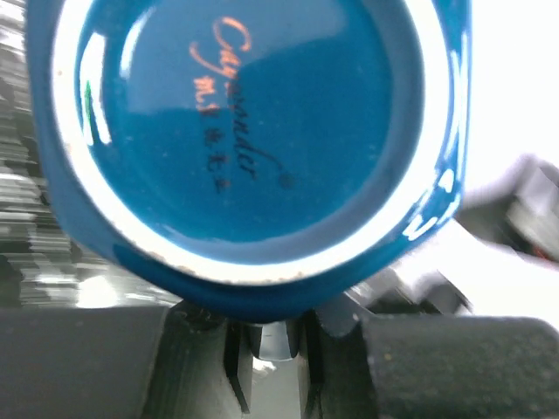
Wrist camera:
Prompt: Give me the depth of the surface at (101, 293).
(A) 34 cm
(B) 66 cm
(C) 47 cm
Response: (A) 34 cm

Prompt: Need depth of the surface at (165, 159) from the camera.
(A) 13 cm
(B) 7 cm
(C) 22 cm
(D) 39 cm
Response: (B) 7 cm

Prompt: how far away is the surface at (535, 54) from the camera in this shot
(A) 35 cm
(B) 58 cm
Response: (B) 58 cm

Prompt: What's the z-distance of the surface at (133, 289) from the camera?
(A) 12 cm
(B) 21 cm
(C) 61 cm
(D) 35 cm
Response: (D) 35 cm

Prompt: Is the surface at (529, 374) nearer the camera than the surface at (79, 287), or is it the reverse?
(A) the surface at (79, 287)
(B) the surface at (529, 374)
Response: (B) the surface at (529, 374)

Prompt: distance camera the surface at (481, 342)
Round it.
Response: 3 cm

